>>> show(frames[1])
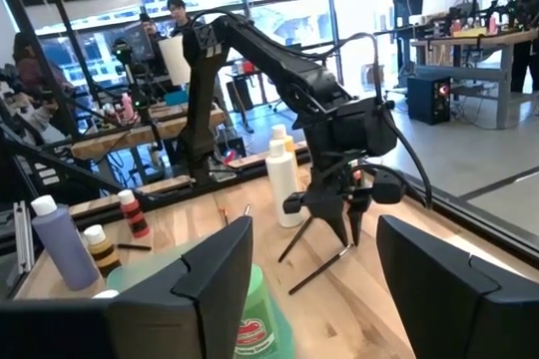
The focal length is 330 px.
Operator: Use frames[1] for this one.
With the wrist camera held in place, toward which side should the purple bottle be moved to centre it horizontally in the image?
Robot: right
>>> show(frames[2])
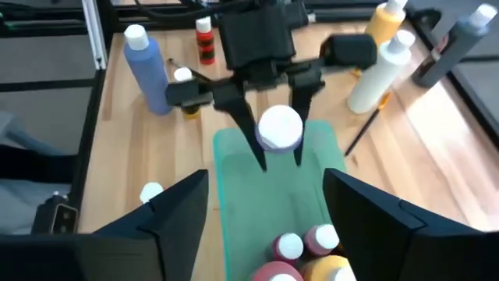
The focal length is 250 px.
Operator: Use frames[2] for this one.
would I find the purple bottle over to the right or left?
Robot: left
